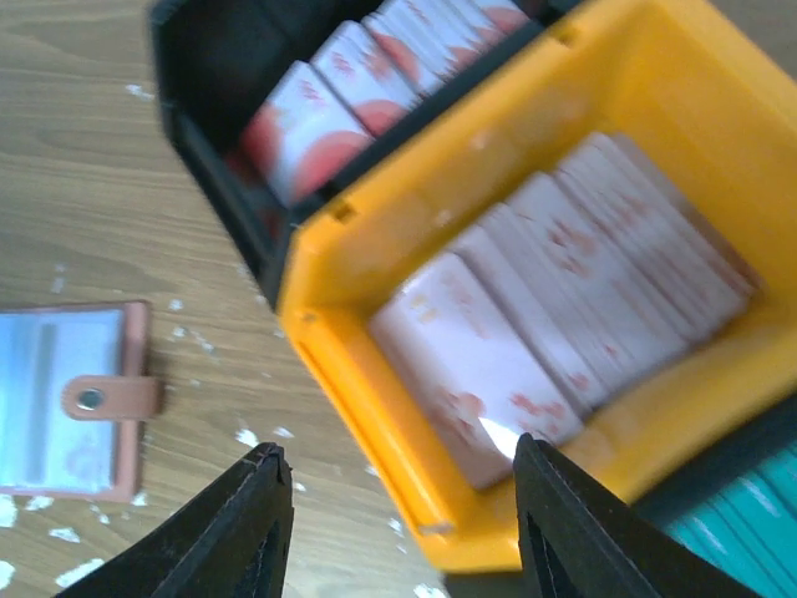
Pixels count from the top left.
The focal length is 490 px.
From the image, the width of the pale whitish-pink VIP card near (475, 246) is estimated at 0.5 inches.
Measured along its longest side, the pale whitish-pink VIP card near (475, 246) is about 3.5 inches.
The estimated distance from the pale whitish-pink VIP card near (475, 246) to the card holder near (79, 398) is 7.7 inches.
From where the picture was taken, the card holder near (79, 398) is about 9.0 inches away.
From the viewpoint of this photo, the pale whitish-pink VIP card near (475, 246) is 8.1 inches away.
